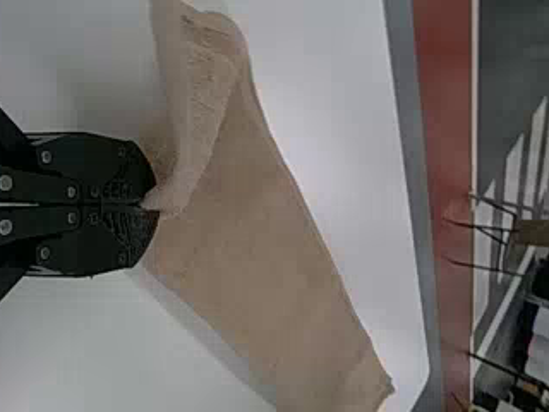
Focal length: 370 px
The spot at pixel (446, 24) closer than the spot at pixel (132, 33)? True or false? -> False.
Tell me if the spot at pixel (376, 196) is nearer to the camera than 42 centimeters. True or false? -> False.
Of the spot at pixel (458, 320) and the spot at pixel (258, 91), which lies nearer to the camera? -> The spot at pixel (258, 91).
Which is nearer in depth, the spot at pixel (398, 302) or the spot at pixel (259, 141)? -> The spot at pixel (259, 141).
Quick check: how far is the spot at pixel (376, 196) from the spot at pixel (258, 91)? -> About 27.4 centimeters.
